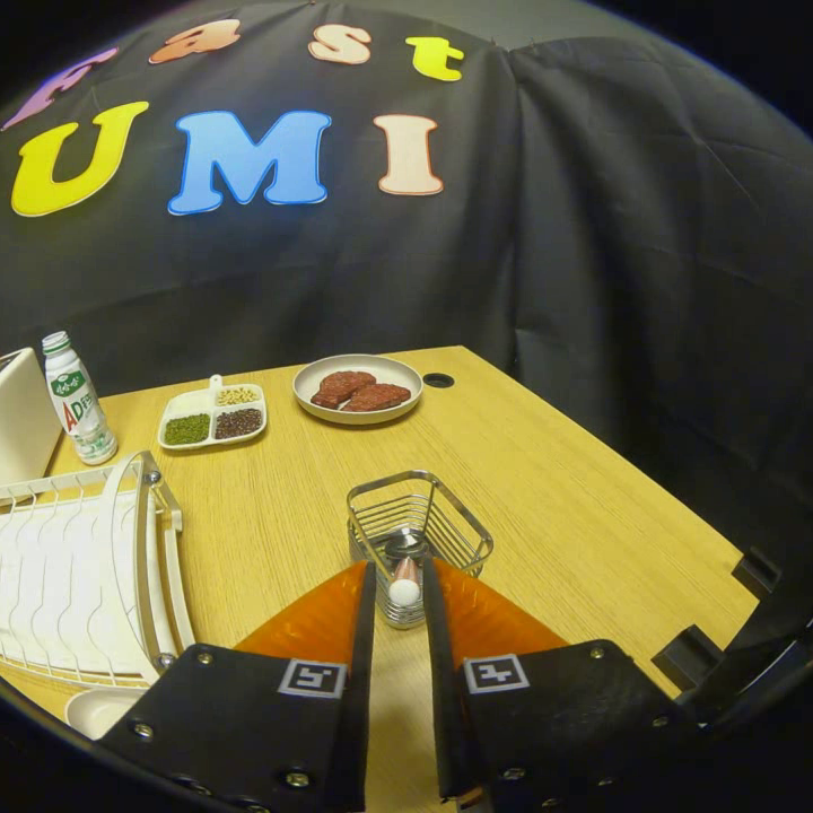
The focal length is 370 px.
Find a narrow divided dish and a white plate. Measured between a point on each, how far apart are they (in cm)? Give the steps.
Narrow divided dish: pixel (210, 413), depth ≈ 48.7 cm
White plate: pixel (391, 370), depth ≈ 61.9 cm
Difference across the image ≈ 27.3 cm
Depth difference = 61.9 − 48.7 = 13.2 cm
Total distance = √(difference across the image² + depth difference²) = √(27.3² + 13.2²) = 30.3 cm
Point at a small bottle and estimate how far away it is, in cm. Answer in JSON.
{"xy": [89, 421], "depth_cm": 33.9}
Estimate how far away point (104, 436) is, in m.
0.37
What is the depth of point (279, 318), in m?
0.78
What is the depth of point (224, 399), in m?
0.53
